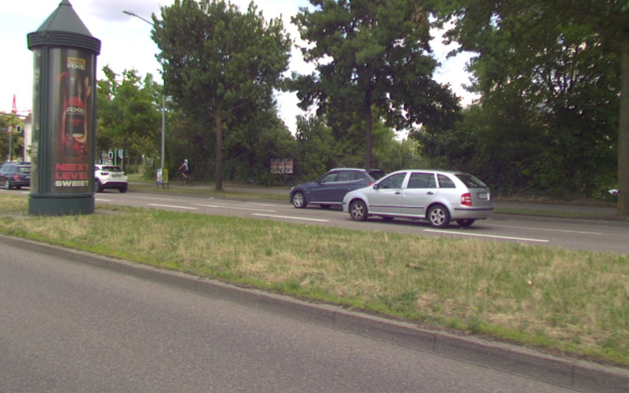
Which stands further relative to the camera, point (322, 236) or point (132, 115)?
point (132, 115)

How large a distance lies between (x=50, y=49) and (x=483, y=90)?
17875 mm

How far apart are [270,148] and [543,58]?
17.6 metres

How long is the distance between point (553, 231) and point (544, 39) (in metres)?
7.49

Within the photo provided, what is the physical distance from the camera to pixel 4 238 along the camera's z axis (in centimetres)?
1007

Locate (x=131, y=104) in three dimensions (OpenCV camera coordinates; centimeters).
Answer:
(-1120, -548, 3408)

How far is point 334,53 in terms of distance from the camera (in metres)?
22.6

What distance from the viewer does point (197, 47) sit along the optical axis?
2865 centimetres

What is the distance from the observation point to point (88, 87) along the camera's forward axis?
45.8 feet

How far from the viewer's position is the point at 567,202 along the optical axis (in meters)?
23.2

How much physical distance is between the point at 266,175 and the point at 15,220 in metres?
22.3

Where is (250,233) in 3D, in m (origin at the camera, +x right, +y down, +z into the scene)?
(-1.15, 0.63, 10.16)

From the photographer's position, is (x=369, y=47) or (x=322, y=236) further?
(x=369, y=47)

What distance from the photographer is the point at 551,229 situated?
49.4ft

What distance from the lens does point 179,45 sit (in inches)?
1122

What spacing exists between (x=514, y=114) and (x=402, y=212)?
12941 millimetres

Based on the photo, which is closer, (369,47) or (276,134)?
(369,47)

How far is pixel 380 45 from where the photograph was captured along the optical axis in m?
20.5

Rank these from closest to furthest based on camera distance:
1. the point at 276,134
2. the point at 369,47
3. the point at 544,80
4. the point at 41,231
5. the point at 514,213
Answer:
the point at 41,231, the point at 514,213, the point at 369,47, the point at 544,80, the point at 276,134

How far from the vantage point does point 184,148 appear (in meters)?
46.0

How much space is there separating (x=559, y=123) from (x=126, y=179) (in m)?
22.3

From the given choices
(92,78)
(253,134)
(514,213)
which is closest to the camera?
(514,213)

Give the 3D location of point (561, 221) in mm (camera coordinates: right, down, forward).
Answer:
(7499, 728, 17143)
